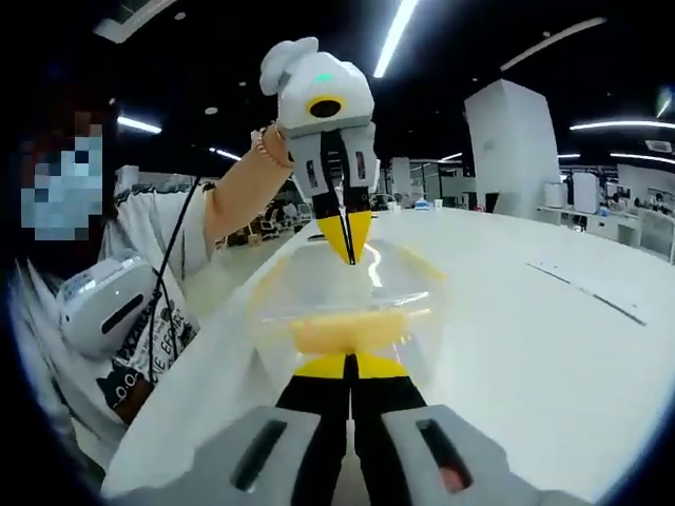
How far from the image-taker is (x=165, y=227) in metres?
0.261

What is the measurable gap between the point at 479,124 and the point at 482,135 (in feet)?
0.618

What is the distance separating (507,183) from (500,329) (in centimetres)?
308.2

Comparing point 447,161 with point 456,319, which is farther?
point 447,161

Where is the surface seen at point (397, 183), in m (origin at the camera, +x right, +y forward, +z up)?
(1.151, 5.116, 1.778)

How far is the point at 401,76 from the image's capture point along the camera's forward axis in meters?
2.418

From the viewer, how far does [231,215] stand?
317mm

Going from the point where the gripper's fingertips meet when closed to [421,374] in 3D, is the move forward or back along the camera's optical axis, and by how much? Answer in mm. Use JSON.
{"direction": "forward", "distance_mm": 28}

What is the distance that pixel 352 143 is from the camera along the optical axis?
0.180m

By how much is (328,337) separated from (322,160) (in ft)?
0.478

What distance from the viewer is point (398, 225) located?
0.955 m

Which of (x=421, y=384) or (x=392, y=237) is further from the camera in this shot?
(x=392, y=237)

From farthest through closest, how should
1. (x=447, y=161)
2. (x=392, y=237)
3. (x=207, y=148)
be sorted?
1. (x=447, y=161)
2. (x=207, y=148)
3. (x=392, y=237)

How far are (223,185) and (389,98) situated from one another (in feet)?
13.157

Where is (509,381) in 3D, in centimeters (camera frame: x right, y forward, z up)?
(12.6, 12.1, -9.8)

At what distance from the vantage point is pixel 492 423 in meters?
0.092

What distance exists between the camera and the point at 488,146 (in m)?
2.509

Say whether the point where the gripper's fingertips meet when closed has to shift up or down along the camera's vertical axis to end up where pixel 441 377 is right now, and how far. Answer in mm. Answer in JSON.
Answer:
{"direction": "down", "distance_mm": 41}

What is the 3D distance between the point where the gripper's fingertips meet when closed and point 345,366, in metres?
0.035

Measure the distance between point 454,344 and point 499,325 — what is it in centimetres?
6.4

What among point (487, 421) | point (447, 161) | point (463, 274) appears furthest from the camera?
point (447, 161)

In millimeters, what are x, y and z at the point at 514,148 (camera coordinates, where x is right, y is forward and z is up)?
(2117, 2021, 1406)

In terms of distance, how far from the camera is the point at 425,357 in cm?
17.5

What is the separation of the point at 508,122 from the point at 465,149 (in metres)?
1.312

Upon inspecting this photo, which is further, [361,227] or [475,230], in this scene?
[475,230]

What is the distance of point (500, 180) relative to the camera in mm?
2454

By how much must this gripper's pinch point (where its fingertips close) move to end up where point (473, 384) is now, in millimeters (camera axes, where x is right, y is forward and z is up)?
(84, 4, -43)
